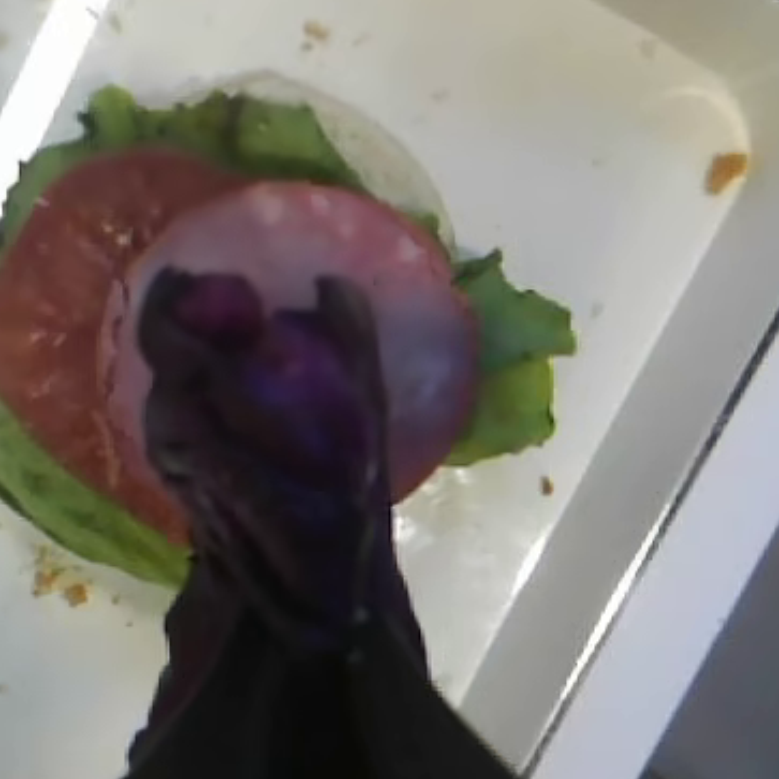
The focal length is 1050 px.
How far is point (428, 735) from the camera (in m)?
0.088
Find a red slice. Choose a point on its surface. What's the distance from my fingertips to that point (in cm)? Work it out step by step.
Where the fingertips would meet: at (315, 684), depth ≈ 12.1 cm
Red slice: at (39, 314), depth ≈ 18.9 cm
Ahead = object depth - fingertip depth = 18.9 - 12.1 = 6.8 cm
Right of the fingertips ≈ -4.9 cm
Down from the fingertips ≈ -5.1 cm
Total distance = sqrt(ahead^2 + right^2 + down^2) = sqrt(6.8^2 + (-4.9)^2 + (-5.1)^2) = 9.8 cm
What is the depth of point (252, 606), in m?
0.108
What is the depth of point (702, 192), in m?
0.226
